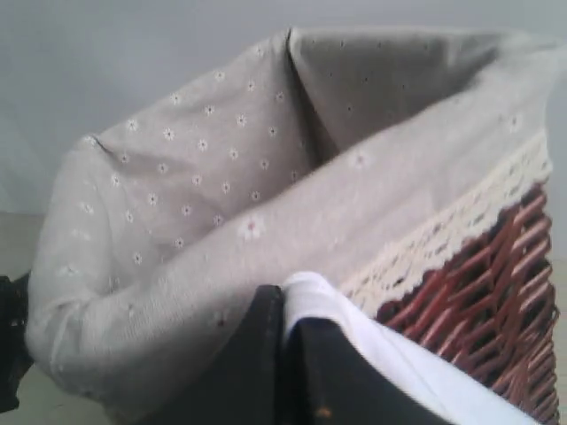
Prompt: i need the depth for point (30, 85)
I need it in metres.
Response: Roughly 1.033 meters.

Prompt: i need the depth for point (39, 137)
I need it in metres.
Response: Roughly 1.175 meters.

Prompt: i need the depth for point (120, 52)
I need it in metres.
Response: Roughly 0.792 meters.

